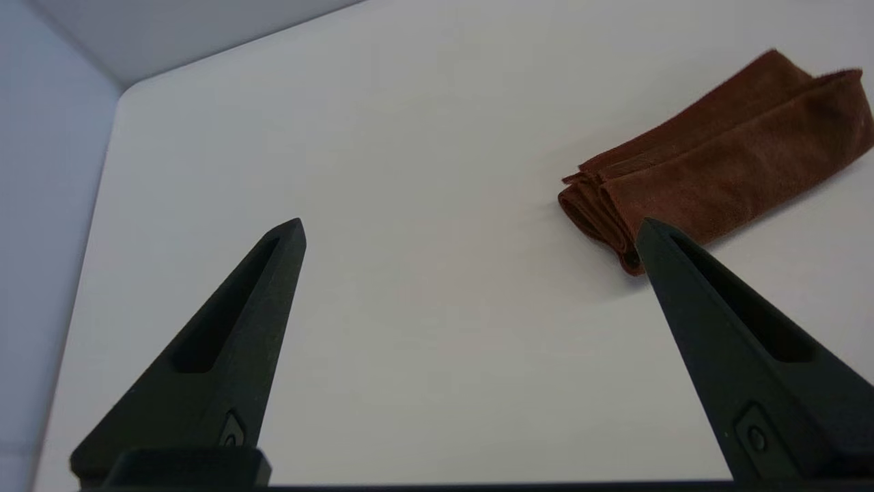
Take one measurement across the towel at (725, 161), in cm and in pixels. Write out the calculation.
Actual span ≈ 8.7 cm
Opposite edges: (691, 105), (759, 217)
Apparent span = √((759 − 691)² + (217 − 105)²) = 131 px
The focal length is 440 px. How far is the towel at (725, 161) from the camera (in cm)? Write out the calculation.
Distance from the camera = focal length × actual span / apparent span = 440 × 8.7 / 131 = 29.2 cm
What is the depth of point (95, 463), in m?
0.06
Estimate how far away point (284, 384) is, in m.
0.31
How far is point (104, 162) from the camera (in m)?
0.47
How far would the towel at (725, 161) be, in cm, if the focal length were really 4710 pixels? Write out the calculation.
Distance from the camera = focal length × actual span / apparent span = 4710 × 8.7 / 131 = 312.8 cm
